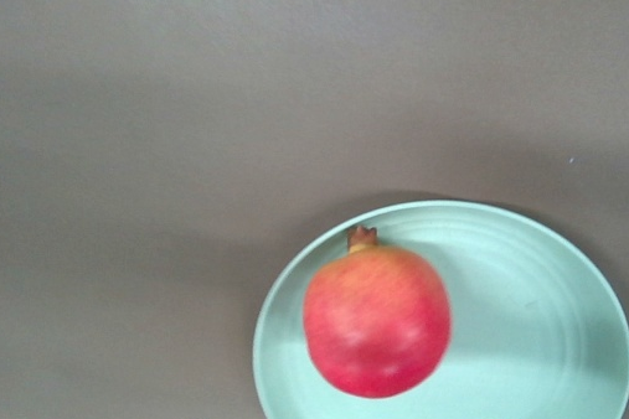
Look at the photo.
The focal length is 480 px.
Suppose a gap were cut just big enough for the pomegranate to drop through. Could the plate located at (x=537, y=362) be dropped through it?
no

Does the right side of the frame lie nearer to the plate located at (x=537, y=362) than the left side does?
yes

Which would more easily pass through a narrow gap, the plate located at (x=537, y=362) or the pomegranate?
the pomegranate

